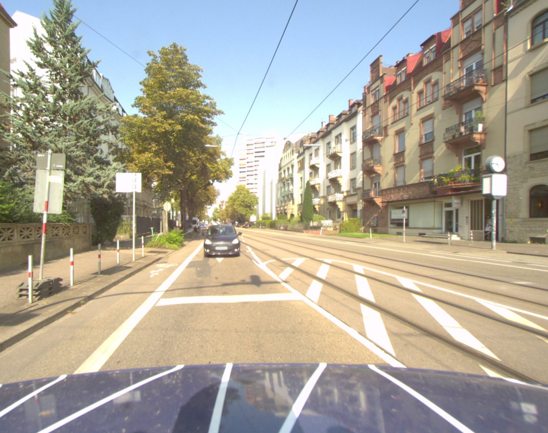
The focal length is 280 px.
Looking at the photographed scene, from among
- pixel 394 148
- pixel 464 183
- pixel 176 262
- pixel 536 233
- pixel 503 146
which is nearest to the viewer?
pixel 176 262

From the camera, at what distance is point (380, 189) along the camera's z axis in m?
33.8

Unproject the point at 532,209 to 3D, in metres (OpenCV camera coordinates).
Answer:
(16.56, -0.37, 21.33)

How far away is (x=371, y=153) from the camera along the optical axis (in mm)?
35757

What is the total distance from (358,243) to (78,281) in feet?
66.5

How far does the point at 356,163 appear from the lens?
39.2 meters

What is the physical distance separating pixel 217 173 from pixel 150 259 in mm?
24232

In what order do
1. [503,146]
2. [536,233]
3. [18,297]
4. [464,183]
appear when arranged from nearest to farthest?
[18,297] → [536,233] → [503,146] → [464,183]

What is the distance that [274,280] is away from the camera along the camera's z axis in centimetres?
776

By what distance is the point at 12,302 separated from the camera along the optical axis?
173 inches

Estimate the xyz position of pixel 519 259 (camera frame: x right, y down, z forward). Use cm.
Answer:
(1138, 206, 1523)

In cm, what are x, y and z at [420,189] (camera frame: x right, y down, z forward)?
(1310, -248, 2836)

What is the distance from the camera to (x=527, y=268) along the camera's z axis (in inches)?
492

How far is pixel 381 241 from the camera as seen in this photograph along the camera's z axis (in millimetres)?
24580

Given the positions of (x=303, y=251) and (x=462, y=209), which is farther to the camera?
(x=462, y=209)

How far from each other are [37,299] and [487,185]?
67.4 ft

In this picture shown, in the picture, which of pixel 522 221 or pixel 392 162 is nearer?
pixel 522 221

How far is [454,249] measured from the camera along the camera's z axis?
19.0m

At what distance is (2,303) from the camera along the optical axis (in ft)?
15.5

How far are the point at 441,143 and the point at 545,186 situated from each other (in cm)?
853

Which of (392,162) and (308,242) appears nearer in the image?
(308,242)

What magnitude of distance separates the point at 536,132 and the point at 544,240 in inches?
257

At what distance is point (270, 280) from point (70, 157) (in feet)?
30.8
